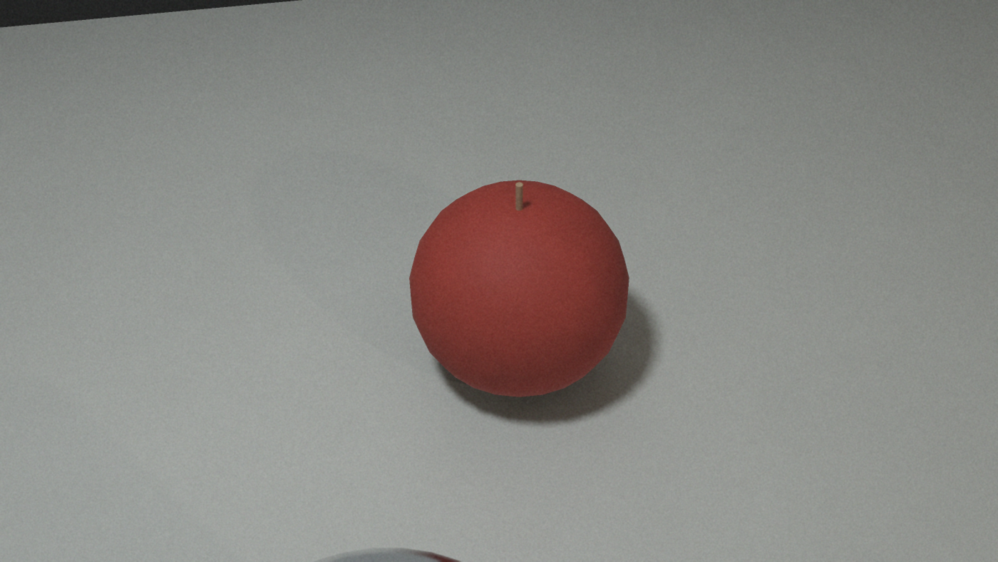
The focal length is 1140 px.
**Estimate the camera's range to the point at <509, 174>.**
About 0.53 m.

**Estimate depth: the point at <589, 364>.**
About 0.40 m.

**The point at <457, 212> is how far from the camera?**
About 0.40 m.

